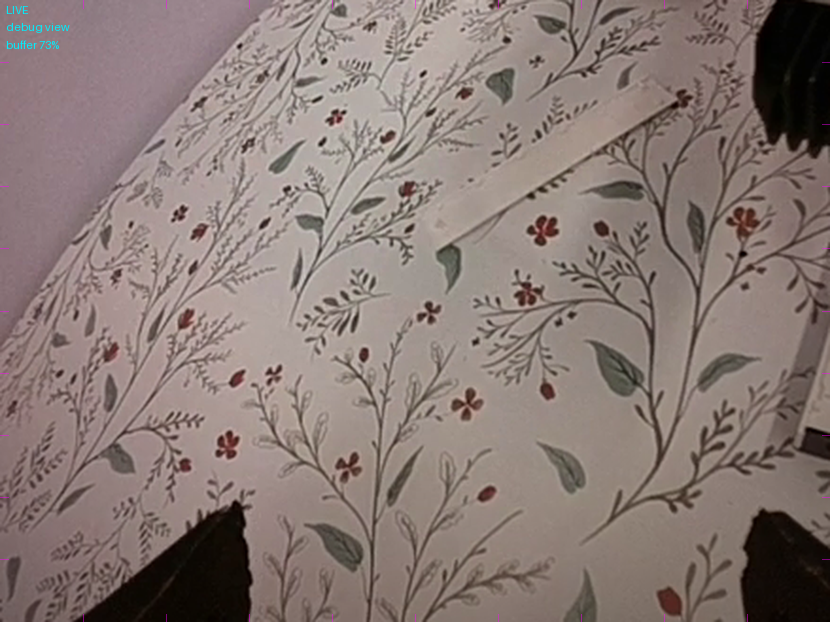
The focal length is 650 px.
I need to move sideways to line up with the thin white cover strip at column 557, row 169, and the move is 1.2 inches right.
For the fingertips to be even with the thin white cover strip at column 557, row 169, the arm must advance 9.9 inches.
